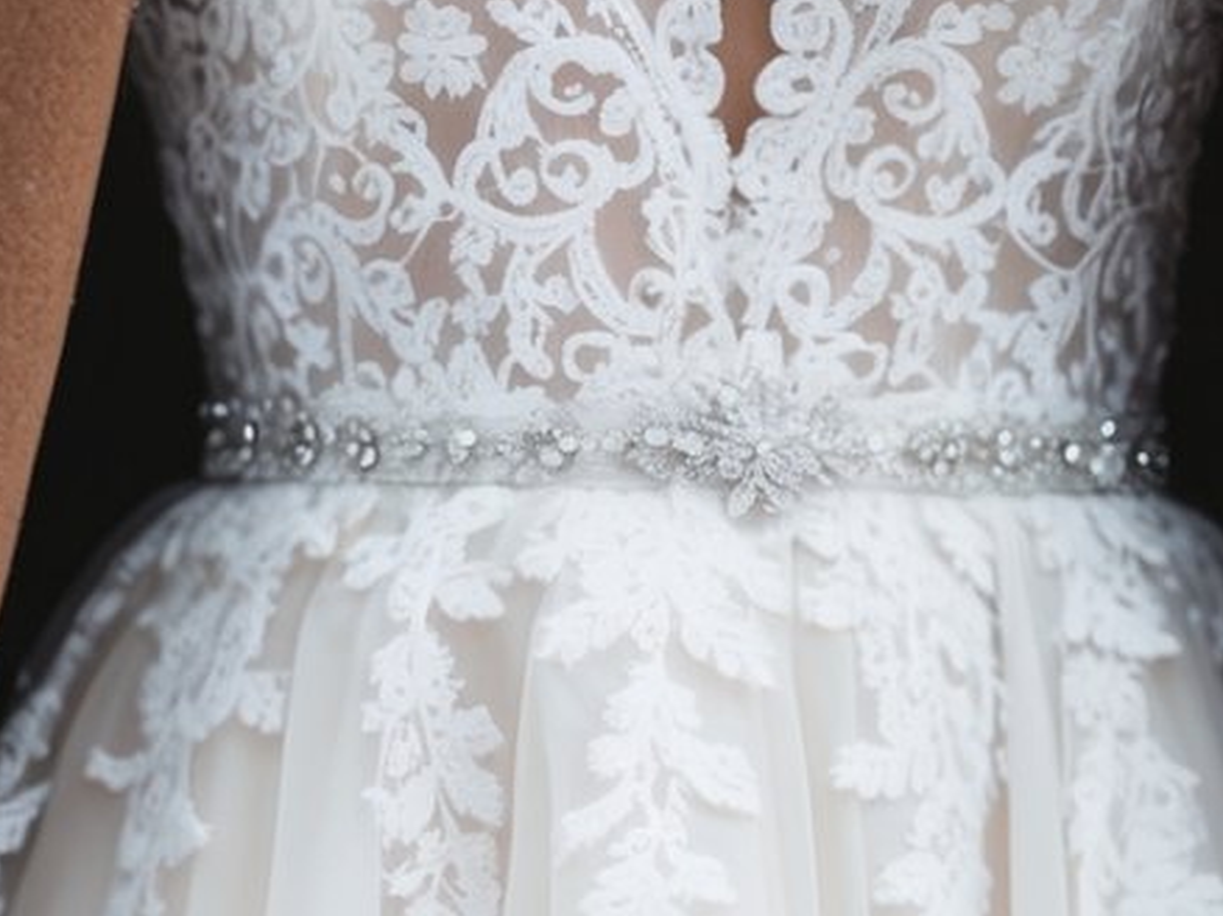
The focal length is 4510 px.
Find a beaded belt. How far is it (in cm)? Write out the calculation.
Location: (677, 445)
Edges: (202, 439), (1160, 451)
Apparent span = sqrt((1160 - 202)**2 + (451 - 439)**2) = 958 px
Physical span ~ 25.1 cm
Depth = focal length * physical span / apparent span = 4510 * 25.1 / 958 = 118.2 cm
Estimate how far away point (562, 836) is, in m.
1.115
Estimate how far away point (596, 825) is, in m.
1.110
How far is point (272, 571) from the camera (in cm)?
119.7
